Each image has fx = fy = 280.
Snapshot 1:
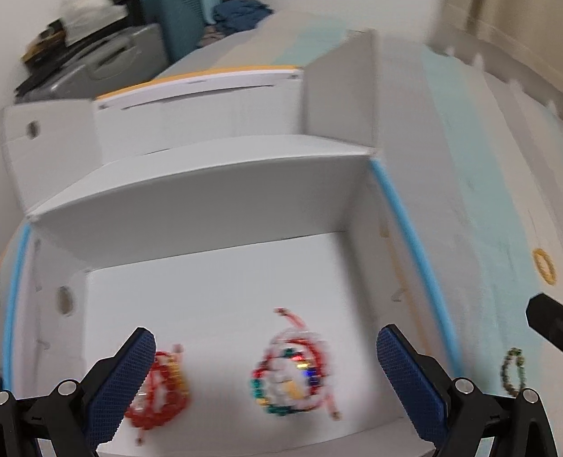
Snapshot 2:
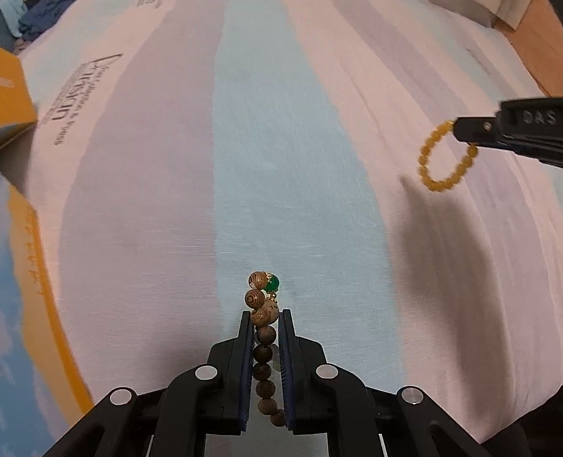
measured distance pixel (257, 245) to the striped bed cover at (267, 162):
9 cm.
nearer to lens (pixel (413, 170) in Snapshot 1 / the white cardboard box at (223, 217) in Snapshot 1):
The white cardboard box at (223, 217) in Snapshot 1.
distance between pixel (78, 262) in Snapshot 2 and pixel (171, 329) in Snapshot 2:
11 cm.
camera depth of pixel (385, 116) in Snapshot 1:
52 cm.
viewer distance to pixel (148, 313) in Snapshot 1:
26 cm.
